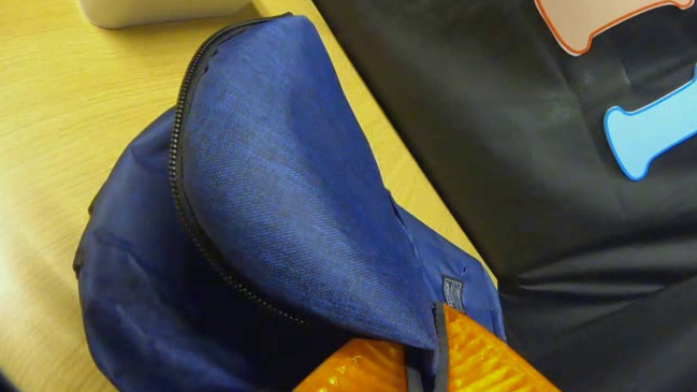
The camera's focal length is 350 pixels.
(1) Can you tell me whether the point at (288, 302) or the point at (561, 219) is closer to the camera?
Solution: The point at (288, 302).
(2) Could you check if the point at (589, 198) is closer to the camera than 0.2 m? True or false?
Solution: False.
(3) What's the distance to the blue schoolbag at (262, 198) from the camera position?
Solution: 0.103 m.
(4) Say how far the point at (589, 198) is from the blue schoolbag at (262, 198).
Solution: 0.618 m.
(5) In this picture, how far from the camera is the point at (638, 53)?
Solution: 0.356 m.
